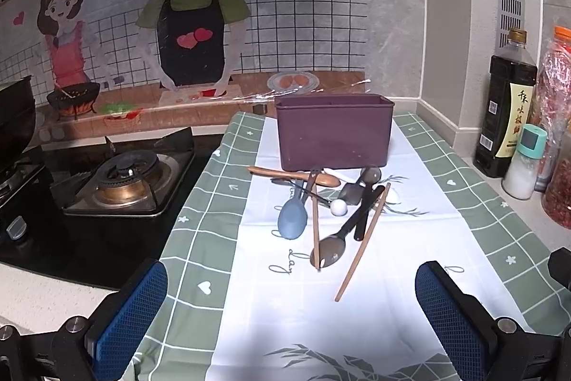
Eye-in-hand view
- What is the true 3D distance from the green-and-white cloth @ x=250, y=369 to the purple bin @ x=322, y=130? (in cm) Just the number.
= 35
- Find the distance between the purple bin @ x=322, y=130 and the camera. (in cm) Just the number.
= 45
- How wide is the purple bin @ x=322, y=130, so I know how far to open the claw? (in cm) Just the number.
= 18
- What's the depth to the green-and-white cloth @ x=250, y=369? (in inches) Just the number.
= 8
